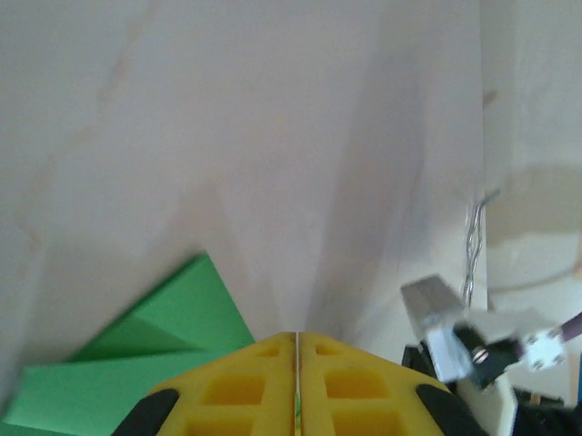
Estimate depth: point (266, 247). 19 centimeters
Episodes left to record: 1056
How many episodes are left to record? 1056 episodes
Let me know whether the spot at (155, 345) is farther from the camera than 27 centimeters. no
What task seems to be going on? The gripper seems to be reaching towards a folded, flat-sided object on a pale surface, perhaps to handle it.
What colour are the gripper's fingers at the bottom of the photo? Yellow with black parts
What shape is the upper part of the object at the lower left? It comes to a pointed, triangular tip.
Find the distance between the spot at (155, 345) and point (23, 52). 11 centimeters
Compute the depth of point (25, 232) in camera coordinates. 11 centimeters
